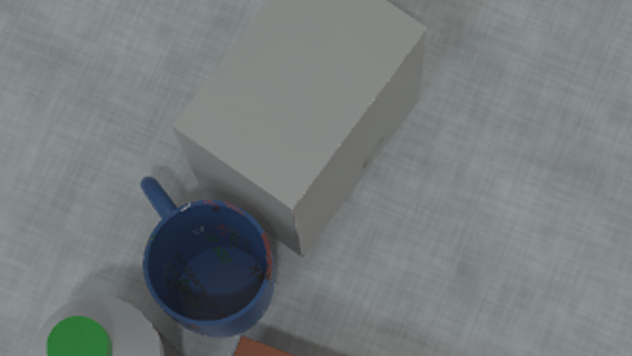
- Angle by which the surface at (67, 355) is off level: 0°
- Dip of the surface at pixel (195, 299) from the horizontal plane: 0°
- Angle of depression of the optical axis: 74°
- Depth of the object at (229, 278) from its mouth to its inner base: 0.078 meters
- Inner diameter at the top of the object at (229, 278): 0.065 meters
